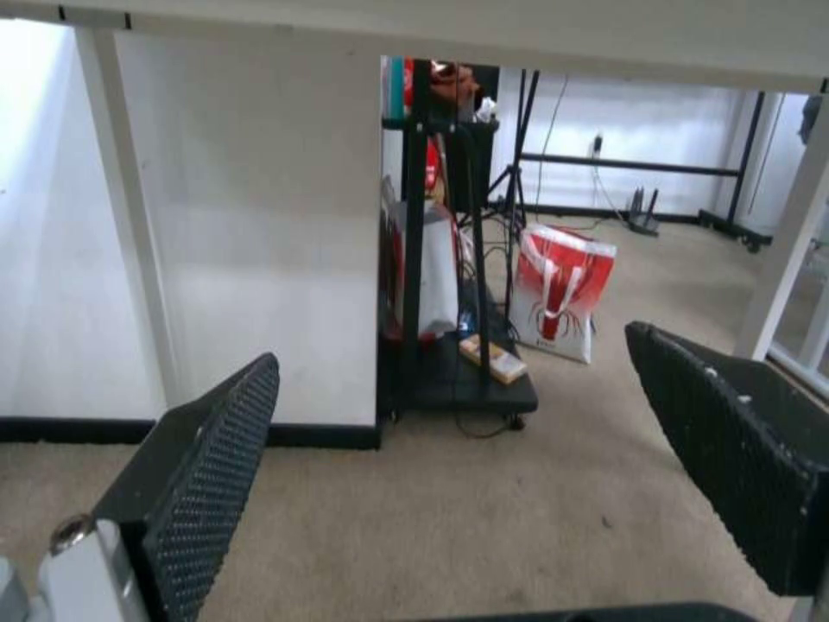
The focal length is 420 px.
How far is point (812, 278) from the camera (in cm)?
224.1
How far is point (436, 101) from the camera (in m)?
0.920
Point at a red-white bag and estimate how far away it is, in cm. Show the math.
Pixel: (562, 270)
Opposite edges: (514, 281), (597, 301)
Size in the image = sqrt((597 - 514)**2 + (301 - 281)**2) = 85 px
Real size ~ 26.2 cm
Depth = focal length * real size / size in the image = 420 * 26.2 / 85 = 129.5 cm
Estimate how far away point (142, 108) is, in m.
0.748
